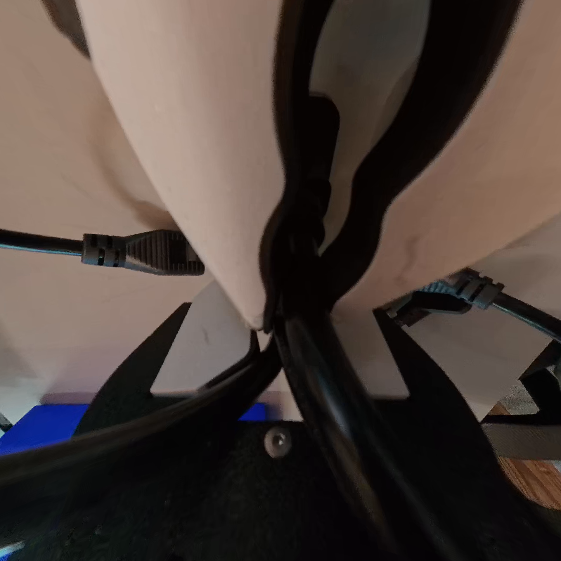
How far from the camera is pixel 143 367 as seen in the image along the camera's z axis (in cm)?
6.8

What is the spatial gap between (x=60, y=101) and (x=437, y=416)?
0.219 metres

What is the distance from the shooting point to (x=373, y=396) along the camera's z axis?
0.062 metres

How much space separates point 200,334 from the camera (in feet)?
0.259

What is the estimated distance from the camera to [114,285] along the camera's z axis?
0.626 ft

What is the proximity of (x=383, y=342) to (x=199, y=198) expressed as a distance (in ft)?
0.228

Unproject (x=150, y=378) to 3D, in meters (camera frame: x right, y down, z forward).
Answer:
(-0.036, 0.027, 0.065)

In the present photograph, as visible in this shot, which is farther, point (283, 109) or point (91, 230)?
point (91, 230)

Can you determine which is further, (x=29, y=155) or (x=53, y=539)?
(x=29, y=155)

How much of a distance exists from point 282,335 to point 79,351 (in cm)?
25.9

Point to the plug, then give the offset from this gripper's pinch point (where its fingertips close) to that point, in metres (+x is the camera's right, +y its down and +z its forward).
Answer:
[318, 197], offset (0.020, -0.031, -0.027)

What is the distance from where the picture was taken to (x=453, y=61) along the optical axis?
1.08 inches

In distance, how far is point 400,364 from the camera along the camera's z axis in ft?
0.229

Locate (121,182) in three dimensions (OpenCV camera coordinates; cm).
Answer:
(-10.2, -6.3, 15.0)

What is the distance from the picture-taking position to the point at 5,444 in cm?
22.9

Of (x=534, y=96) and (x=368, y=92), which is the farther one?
(x=368, y=92)

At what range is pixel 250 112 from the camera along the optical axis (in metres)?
0.027

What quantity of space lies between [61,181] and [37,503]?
0.180m
